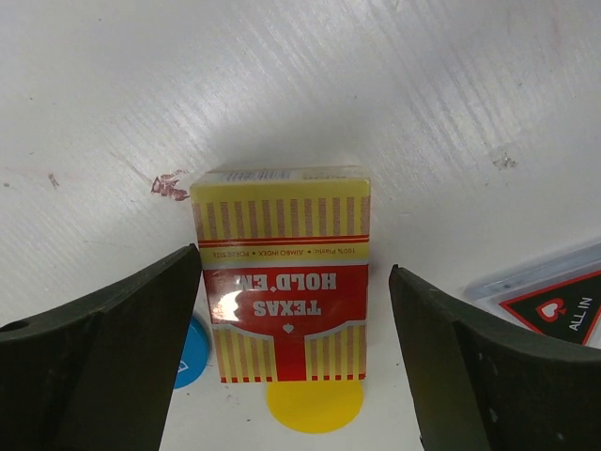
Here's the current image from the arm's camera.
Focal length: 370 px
### What's the distance from the claw tips to the yellow disc (centimetres)?
8.5 centimetres

